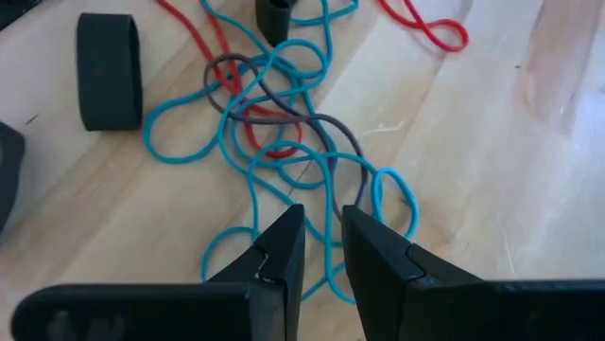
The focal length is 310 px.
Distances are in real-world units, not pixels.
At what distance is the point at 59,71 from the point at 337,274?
0.153 meters

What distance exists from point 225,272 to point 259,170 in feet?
0.261

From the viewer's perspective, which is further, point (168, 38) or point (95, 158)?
point (168, 38)

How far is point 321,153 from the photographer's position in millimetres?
141

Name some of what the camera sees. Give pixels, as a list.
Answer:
- tangled bands (283,122)

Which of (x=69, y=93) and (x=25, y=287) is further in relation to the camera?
(x=69, y=93)

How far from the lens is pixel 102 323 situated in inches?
1.36

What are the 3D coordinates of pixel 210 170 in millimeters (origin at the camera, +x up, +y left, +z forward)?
(-1, 40, 135)

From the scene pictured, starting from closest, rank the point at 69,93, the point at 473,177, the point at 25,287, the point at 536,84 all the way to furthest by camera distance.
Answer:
the point at 25,287 < the point at 69,93 < the point at 473,177 < the point at 536,84

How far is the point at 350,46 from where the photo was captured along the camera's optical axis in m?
0.172

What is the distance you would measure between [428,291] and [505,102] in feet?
0.556

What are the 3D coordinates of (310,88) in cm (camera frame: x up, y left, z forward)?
(4.1, -0.5, 15.8)

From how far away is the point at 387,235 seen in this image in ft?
0.267

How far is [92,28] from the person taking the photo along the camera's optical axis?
4.95 inches

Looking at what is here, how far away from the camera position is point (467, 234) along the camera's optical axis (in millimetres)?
147

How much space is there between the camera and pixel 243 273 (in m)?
0.061

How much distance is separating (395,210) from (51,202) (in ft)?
0.475

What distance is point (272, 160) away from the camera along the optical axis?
0.141m
